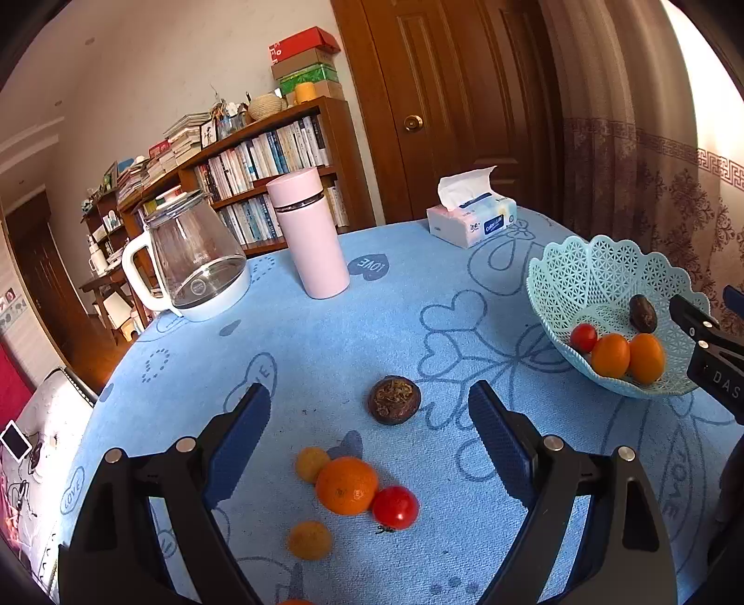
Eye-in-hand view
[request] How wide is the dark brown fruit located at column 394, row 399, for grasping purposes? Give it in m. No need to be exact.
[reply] Best guess: 0.04 m.
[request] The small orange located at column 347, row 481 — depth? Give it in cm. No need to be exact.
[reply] Approximately 14 cm.
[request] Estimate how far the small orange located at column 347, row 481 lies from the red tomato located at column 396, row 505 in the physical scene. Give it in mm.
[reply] Looks like 32 mm.
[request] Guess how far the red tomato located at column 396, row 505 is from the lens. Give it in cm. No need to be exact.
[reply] I'd estimate 13 cm.
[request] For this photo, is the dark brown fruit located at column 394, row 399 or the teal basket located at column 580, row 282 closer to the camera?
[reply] The nearer one is the dark brown fruit.
